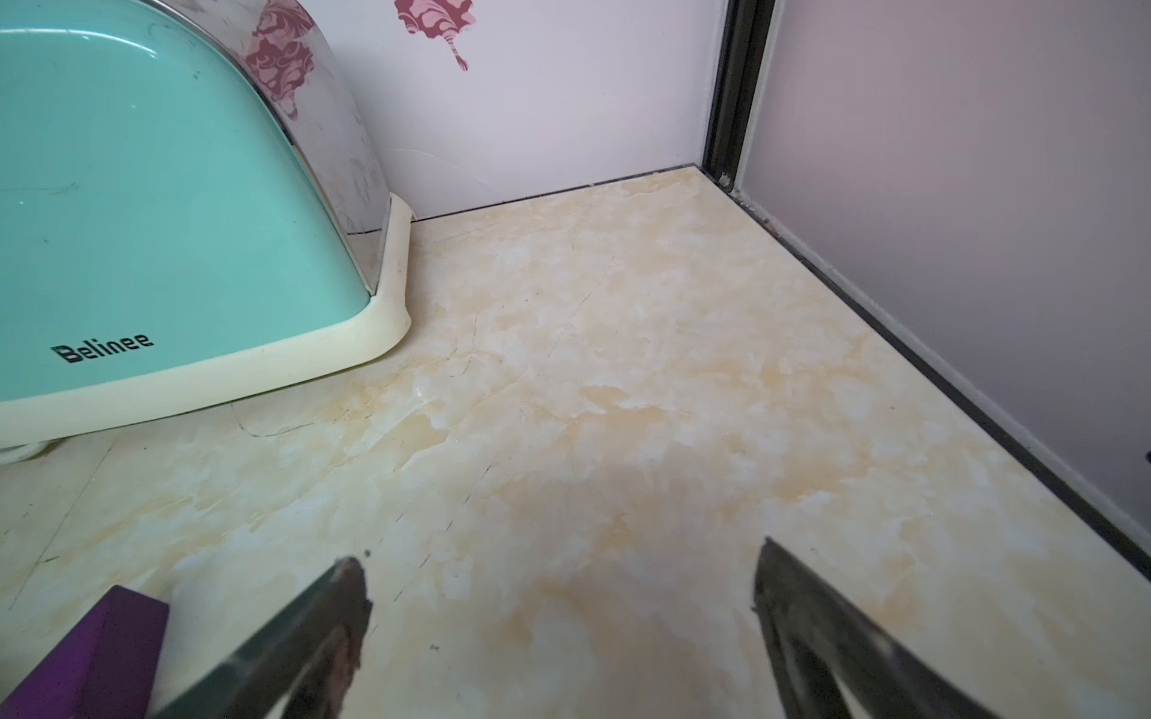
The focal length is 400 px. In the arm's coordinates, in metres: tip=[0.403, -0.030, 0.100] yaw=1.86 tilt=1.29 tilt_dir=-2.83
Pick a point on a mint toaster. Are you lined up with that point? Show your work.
Mint toaster: at (156, 217)
Spot straight below the gripper: (586, 671)
Offset right in the image ≈ -0.187 m
Offset up in the image ≈ 0.137 m
Image right, in the arm's axes = (cos(yaw), sin(yaw)) = (cos(1.86), sin(1.86)) = (-0.285, 0.958)
Image up, in the arm's axes = (-sin(yaw), cos(yaw)) = (-0.958, -0.285)
Move = offset right · image right + offset up · image up = -0.187 · (-0.285, 0.958) + 0.137 · (-0.958, -0.285) = (-0.078, -0.218) m
Goal = tip + move = (0.403, -0.030) + (-0.078, -0.218) = (0.325, -0.248) m
Length of the move = √((-0.078)² + (-0.218)²) = 0.232 m
Lined up (within 0.02 m)? 0.232 ≥ 0.02, so no
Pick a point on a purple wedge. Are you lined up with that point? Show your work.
Purple wedge: at (94, 660)
Spot straight below the gripper: (586, 671)
Offset right in the image ≈ -0.175 m
Offset up in the image ≈ -0.001 m
Image right, in the arm's axes = (cos(yaw), sin(yaw)) = (cos(1.86), sin(1.86)) = (-0.285, 0.958)
Image up, in the arm's axes = (-sin(yaw), cos(yaw)) = (-0.958, -0.285)
Move = offset right · image right + offset up · image up = -0.175 · (-0.285, 0.958) + (-0.001) · (-0.958, -0.285) = (0.051, -0.167) m
Goal = tip + move = (0.403, -0.030) + (0.051, -0.167) = (0.454, -0.197) m
Length of the move = √(0.051² + (-0.167)²) = 0.175 m
Lined up (within 0.02 m)? 0.175 ≥ 0.02, so no
